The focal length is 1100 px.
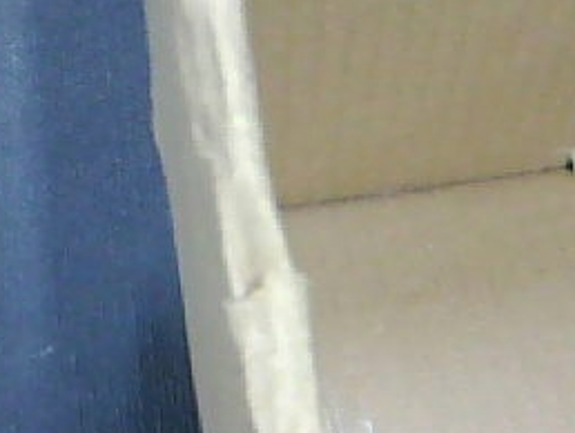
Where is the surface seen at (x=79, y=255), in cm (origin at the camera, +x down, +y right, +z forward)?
(1.4, -7.3, 38.5)

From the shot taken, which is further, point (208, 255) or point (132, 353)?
point (132, 353)

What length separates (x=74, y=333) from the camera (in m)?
0.37

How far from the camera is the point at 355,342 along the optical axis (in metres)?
0.35

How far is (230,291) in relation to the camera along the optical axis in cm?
10.7

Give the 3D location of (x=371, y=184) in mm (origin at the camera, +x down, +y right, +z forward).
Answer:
(-11, 28, 365)

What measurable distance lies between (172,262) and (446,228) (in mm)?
95

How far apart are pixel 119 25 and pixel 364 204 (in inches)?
5.09

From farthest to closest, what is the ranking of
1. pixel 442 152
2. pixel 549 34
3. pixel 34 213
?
pixel 34 213 → pixel 442 152 → pixel 549 34

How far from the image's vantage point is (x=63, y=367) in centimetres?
36.6

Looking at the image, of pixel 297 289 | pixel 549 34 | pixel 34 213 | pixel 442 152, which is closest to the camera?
pixel 297 289

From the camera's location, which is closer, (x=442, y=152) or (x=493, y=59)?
(x=493, y=59)

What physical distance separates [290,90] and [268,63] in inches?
1.04

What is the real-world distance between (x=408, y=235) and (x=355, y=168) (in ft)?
0.10

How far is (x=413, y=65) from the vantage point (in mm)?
314

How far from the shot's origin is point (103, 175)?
0.40m

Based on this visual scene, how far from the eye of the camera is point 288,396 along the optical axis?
99 mm

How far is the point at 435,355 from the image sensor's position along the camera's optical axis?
340 mm

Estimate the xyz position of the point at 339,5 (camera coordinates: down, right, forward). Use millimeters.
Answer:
(-55, 14, 290)

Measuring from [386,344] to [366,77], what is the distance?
86mm

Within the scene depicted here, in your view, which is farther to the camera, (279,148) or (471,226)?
(471,226)

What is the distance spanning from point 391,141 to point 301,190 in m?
0.04

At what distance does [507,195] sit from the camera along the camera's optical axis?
37.0 cm
